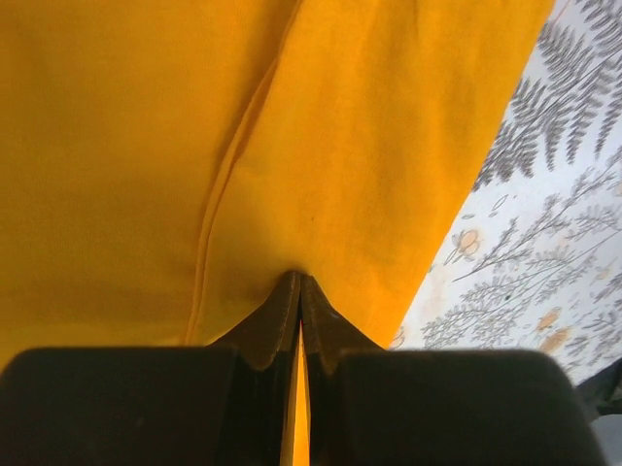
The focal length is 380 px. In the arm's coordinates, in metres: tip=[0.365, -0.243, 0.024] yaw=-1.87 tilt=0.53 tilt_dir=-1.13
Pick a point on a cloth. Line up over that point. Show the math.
Cloth: pixel (197, 149)
Going straight down, the gripper lands at: (296, 277)
Gap right in the picture: about -0.031 m
Gap up in the picture: about 0.056 m
Picture right, in the arm's axes = (cos(yaw), sin(yaw)) = (cos(-1.87), sin(-1.87)) = (-0.295, -0.956)
Picture up, in the arm's axes = (-sin(yaw), cos(yaw)) = (0.956, -0.295)
Move = gap right * picture right + gap up * picture up = -0.031 * (-0.295, -0.956) + 0.056 * (0.956, -0.295) = (0.063, 0.013) m
New position = tip + move = (0.365, -0.243) + (0.063, 0.013) = (0.428, -0.230) m
Distance to move = sqrt(0.063^2 + 0.013^2) = 0.064 m
Lined up already (within 0.02 m)? 0.064 >= 0.02, so no
